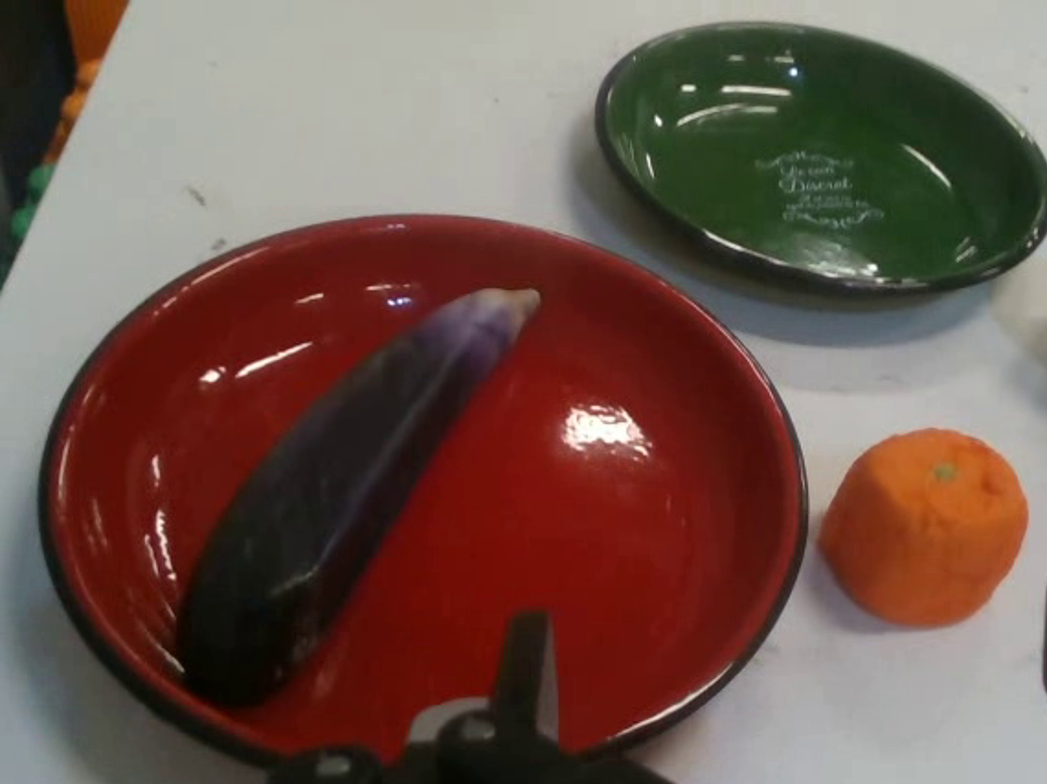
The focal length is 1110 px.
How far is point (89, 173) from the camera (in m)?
0.495
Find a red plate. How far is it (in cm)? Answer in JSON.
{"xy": [662, 496], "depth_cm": 40.8}
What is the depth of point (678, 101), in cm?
58.4
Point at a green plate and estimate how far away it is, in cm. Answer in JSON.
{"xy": [827, 156], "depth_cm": 58.2}
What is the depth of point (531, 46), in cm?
62.2
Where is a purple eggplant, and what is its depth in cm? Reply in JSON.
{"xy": [329, 489], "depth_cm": 34.5}
